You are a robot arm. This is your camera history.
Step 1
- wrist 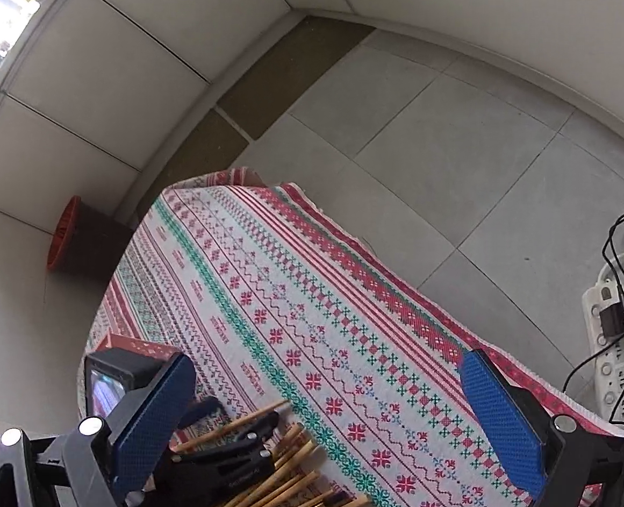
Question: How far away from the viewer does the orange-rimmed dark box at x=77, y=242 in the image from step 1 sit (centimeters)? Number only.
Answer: 81.0

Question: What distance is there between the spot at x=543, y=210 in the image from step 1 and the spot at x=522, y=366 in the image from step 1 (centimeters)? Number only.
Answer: 33.4

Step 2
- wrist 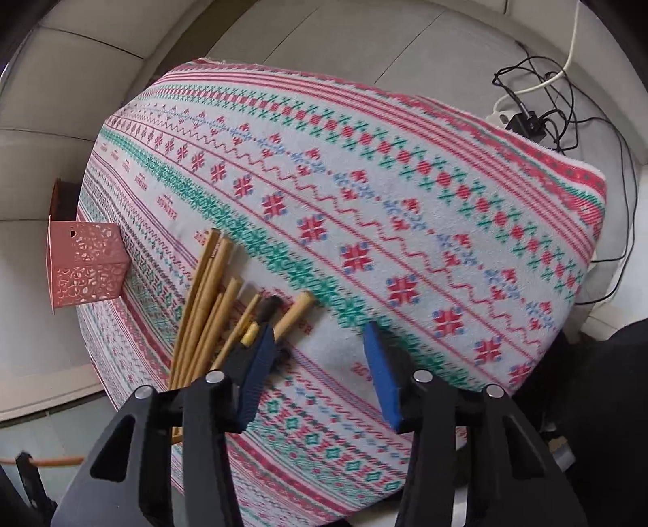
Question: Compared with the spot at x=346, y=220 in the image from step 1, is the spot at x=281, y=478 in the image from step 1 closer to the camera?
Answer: Yes

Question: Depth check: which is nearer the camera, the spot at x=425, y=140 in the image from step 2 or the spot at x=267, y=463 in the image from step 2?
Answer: spot at x=425, y=140 in the image from step 2

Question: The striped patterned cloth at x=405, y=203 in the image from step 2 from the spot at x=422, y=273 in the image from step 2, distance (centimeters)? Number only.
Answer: 3.4

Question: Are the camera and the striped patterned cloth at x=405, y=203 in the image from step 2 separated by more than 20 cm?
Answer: No

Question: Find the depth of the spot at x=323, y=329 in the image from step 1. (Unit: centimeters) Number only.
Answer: 27.0

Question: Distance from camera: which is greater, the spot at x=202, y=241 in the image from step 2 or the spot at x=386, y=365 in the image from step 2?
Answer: spot at x=202, y=241 in the image from step 2

